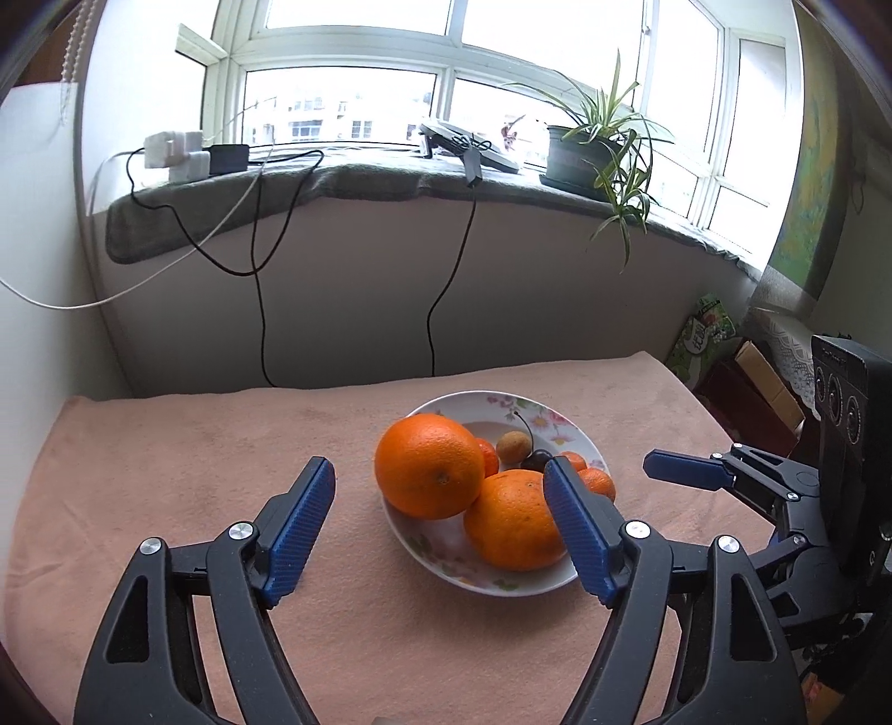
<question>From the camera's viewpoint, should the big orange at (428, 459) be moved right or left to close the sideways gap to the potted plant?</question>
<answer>Right.</answer>
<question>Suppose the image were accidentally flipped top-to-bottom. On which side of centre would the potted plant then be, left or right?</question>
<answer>Right.</answer>
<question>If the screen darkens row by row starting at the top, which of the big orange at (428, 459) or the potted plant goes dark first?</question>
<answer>The potted plant.</answer>
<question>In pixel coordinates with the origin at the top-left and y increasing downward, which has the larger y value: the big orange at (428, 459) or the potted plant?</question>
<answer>The big orange.</answer>
